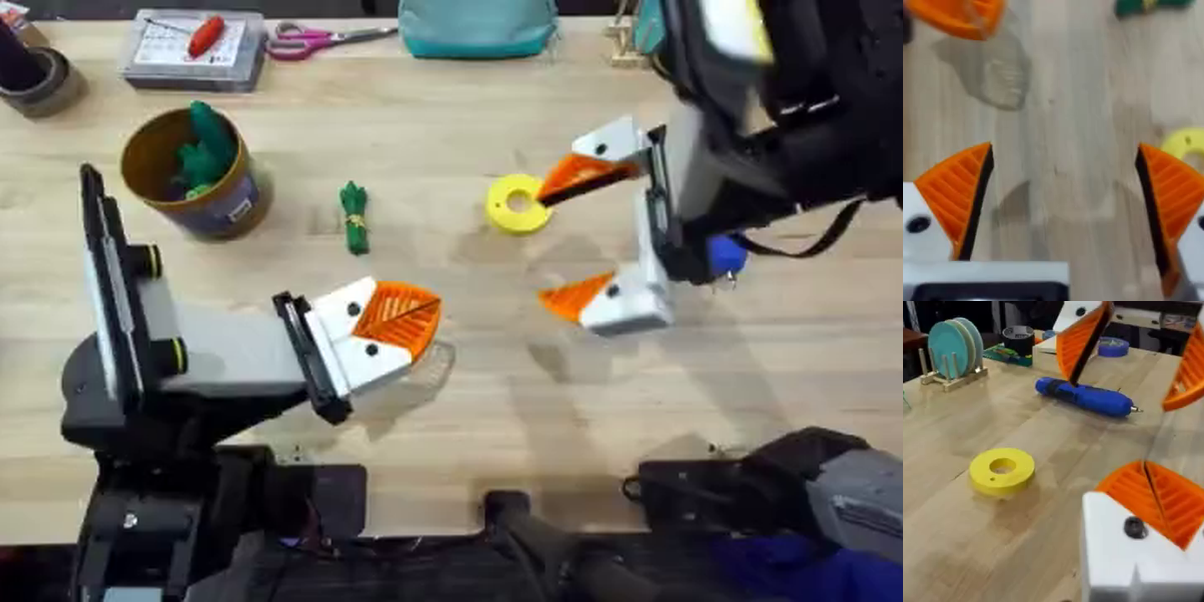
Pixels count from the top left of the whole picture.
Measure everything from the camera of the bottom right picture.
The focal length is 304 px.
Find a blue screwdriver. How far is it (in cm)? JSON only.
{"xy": [1084, 397], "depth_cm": 58.3}
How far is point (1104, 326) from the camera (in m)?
0.315
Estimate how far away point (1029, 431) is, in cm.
53.0
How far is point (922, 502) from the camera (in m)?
0.384
